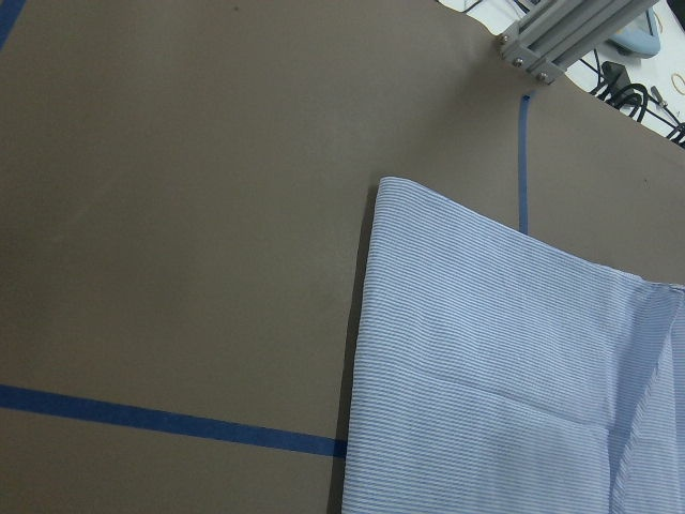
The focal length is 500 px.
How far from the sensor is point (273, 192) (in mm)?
328

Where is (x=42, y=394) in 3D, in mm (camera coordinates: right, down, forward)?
(-144, 65, 238)

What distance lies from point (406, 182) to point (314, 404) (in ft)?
0.576

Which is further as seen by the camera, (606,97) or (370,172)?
(606,97)

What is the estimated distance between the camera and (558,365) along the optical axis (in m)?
0.397

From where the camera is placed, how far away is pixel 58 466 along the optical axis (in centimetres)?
23.2

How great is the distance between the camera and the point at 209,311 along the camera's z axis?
0.939 feet

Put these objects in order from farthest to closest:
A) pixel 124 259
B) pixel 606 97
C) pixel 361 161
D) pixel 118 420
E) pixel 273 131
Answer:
1. pixel 606 97
2. pixel 361 161
3. pixel 273 131
4. pixel 124 259
5. pixel 118 420

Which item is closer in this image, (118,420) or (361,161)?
(118,420)

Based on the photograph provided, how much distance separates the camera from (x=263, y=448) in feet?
0.909

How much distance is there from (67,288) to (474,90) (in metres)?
0.369

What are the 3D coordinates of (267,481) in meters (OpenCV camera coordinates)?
(-0.042, 0.121, 0.272)

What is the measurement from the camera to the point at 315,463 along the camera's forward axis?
288 millimetres

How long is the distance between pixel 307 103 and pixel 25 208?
7.67 inches

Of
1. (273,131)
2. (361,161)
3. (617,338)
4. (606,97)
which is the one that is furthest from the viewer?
(606,97)

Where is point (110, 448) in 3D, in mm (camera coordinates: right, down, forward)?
(-114, 92, 244)

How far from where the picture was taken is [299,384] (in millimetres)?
297

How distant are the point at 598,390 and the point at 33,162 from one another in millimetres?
433

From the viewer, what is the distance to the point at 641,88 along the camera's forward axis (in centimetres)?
61.2

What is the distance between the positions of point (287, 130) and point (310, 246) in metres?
0.086

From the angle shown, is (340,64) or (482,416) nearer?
(482,416)

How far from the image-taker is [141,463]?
0.814 feet

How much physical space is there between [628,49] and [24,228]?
86.8cm
